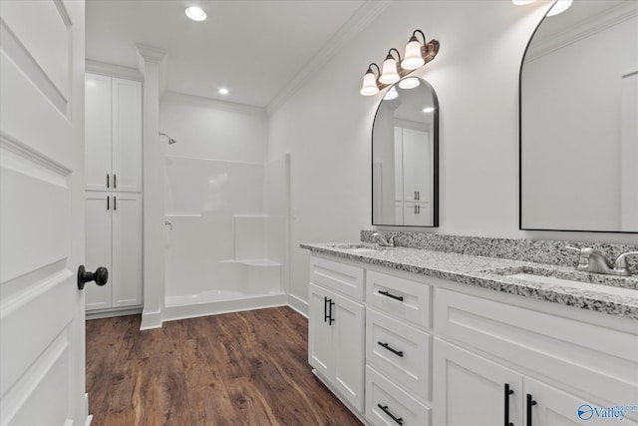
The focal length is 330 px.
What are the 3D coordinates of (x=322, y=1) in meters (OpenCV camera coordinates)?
(0.03, -1.53, 2.40)

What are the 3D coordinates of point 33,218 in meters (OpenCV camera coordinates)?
(-0.43, 0.01, 0.50)

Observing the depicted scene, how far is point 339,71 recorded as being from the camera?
2957 mm

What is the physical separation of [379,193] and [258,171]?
8.28 feet

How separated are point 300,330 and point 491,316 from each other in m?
2.29

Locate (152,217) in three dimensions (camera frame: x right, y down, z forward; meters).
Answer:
(-1.62, 0.05, 3.22)

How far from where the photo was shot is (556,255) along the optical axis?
53.4 inches

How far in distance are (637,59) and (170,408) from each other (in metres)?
2.61

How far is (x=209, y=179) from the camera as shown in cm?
426

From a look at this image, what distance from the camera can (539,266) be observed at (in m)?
1.33

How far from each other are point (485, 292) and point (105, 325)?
11.3 feet

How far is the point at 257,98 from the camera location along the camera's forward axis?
171 inches

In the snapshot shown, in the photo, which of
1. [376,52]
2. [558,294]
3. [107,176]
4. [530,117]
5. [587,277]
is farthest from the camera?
[107,176]

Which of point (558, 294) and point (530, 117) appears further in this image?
point (530, 117)

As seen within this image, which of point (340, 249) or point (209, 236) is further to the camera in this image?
point (209, 236)

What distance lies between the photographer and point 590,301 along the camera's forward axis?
79 cm

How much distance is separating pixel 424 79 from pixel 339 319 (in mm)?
1535

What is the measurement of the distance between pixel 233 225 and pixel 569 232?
3.69 meters

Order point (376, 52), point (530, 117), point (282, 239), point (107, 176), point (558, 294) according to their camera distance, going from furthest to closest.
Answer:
point (282, 239), point (107, 176), point (376, 52), point (530, 117), point (558, 294)

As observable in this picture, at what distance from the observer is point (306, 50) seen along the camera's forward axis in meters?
3.11

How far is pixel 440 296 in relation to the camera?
48.2 inches

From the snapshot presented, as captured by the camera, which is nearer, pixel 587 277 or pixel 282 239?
pixel 587 277

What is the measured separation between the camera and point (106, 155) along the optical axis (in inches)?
132
